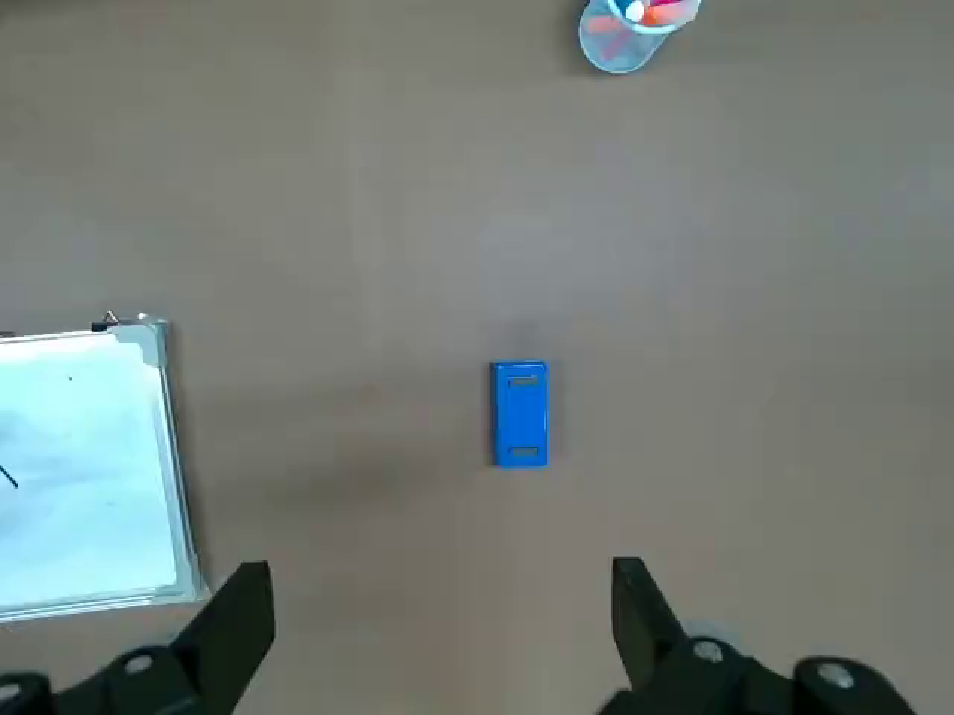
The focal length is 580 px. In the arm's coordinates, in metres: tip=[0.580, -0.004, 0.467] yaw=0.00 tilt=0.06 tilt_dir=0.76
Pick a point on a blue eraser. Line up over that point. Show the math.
Blue eraser: pixel (517, 380)
Spot straight below the gripper: (454, 379)
Error right in the image ≈ 0.064 m
Error up in the image ≈ 0.001 m
Image right, in the arm's axes = (cos(yaw), sin(yaw)) = (cos(0.00), sin(0.00)) = (1.000, 0.000)
Image up, in the arm's axes = (-sin(yaw), cos(yaw)) = (0.000, 1.000)
Move = error right × image right + error up × image up = 0.064 × (1.000, 0.000) + 0.001 × (0.000, 1.000) = (0.064, 0.001) m
Goal = tip + move = (0.580, -0.004) + (0.064, 0.001) = (0.644, -0.003) m
Length of the move = √(0.064² + 0.001²) = 0.064 m
Lined up already (within 0.02 m)? 0.064 ≥ 0.02, so no
